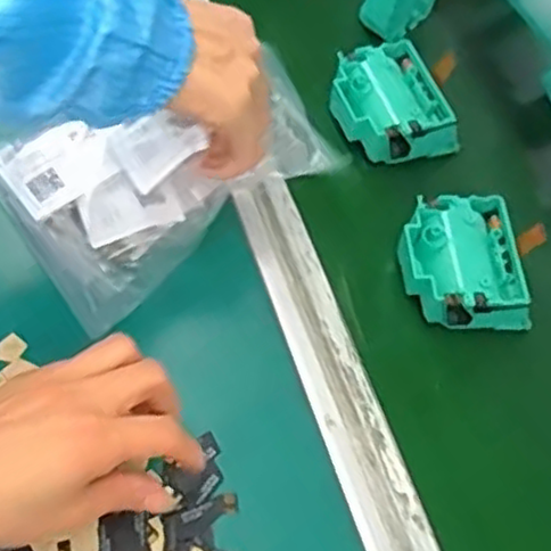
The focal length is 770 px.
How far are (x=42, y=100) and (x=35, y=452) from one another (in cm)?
16.0

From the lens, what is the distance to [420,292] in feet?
1.516

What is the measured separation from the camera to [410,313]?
1.555 feet

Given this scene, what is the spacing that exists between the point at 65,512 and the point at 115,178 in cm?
21.6

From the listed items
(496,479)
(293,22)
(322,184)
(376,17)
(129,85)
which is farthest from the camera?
(293,22)

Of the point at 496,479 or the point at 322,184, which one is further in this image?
the point at 322,184

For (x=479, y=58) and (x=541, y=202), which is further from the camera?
(x=479, y=58)

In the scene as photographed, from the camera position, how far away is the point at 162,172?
0.437 meters

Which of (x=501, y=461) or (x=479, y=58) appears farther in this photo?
(x=479, y=58)

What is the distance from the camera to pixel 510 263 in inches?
18.31

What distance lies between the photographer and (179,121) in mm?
448

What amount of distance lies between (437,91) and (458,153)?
50mm

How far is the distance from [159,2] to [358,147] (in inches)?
8.60

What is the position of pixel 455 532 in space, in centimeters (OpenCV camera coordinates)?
(10.1, 14.4, 43.2)

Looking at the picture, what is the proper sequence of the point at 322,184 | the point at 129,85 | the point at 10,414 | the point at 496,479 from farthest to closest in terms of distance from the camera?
1. the point at 322,184
2. the point at 496,479
3. the point at 129,85
4. the point at 10,414

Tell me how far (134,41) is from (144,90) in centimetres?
3.0

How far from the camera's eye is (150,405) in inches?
14.32

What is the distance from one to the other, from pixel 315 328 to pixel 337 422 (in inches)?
2.38

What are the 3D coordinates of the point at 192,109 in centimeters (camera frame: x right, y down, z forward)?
(-4.2, -8.3, 39.0)

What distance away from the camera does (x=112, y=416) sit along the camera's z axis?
0.334 metres

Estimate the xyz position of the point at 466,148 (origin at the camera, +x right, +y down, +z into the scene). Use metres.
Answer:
(0.134, -0.089, 0.559)

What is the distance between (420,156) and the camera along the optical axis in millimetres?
540

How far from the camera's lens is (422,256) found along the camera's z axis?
1.528ft
